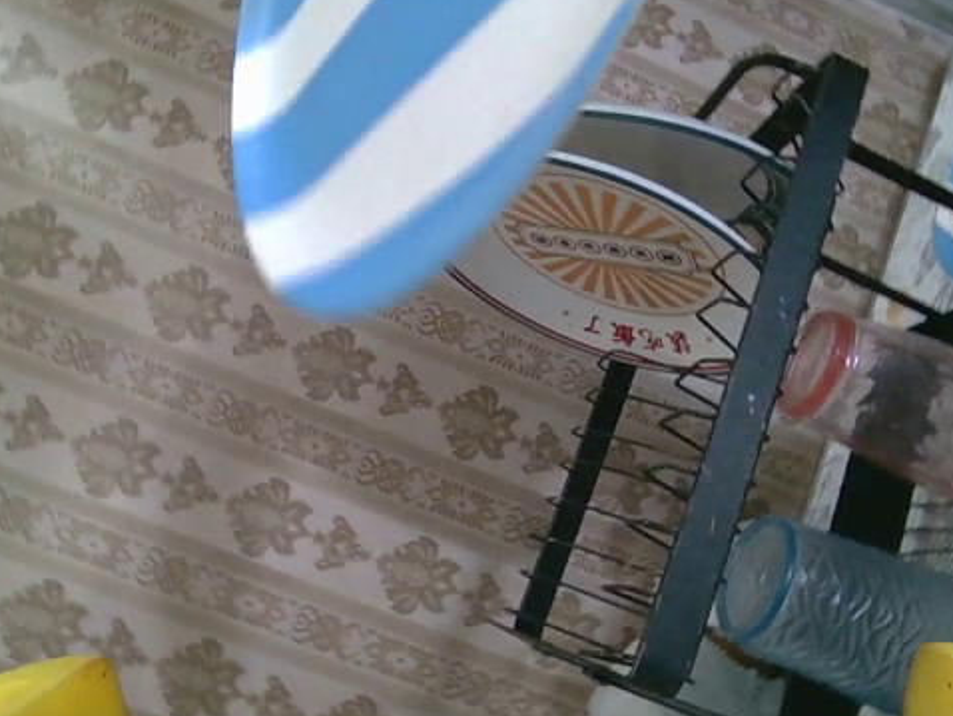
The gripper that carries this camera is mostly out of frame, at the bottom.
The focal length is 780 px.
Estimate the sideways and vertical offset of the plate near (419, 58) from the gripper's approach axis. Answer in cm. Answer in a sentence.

To line the gripper up with the plate near (419, 58) in its own frame, it should move 1.8 cm left and 6.6 cm up.

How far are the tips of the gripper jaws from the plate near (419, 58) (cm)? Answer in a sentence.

The straight-line distance between the gripper tips and the plate near (419, 58) is 13.1 cm.

